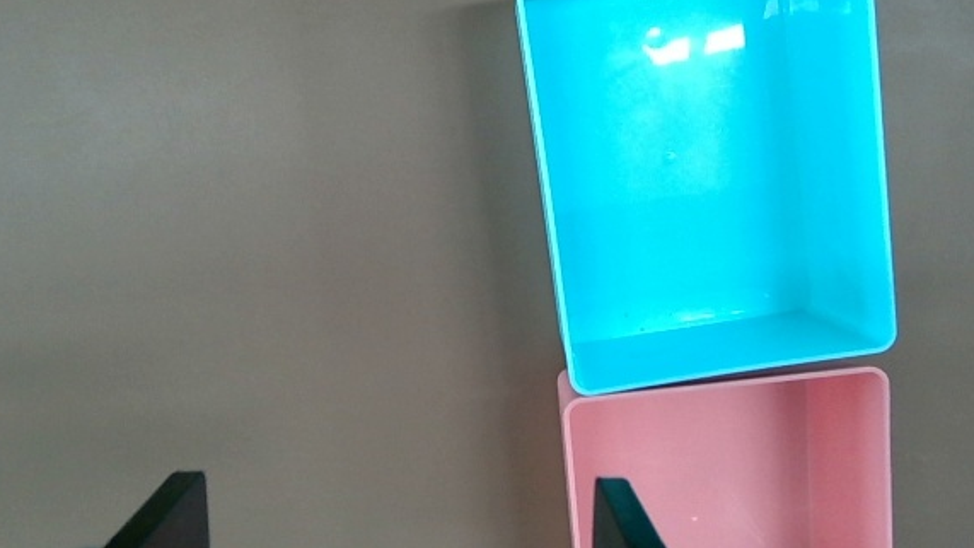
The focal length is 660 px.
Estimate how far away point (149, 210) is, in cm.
57.7
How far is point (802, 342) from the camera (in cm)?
51.3
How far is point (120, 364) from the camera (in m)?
0.59
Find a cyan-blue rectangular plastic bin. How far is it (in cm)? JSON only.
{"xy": [701, 52], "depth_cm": 55.5}
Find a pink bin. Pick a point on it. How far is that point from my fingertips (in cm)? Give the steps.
Where the fingertips would meet: at (406, 492), depth ≈ 16.4 cm
Pink bin: at (761, 475), depth ≈ 59.3 cm
Forward = object depth - fingertip depth = 59.3 - 16.4 = 42.9 cm
Right of the fingertips ≈ 29.3 cm
Down from the fingertips ≈ 14.2 cm
Total distance = sqrt(forward^2 + right^2 + down^2) = sqrt(42.9^2 + 29.3^2 + 14.2^2) = 53.9 cm
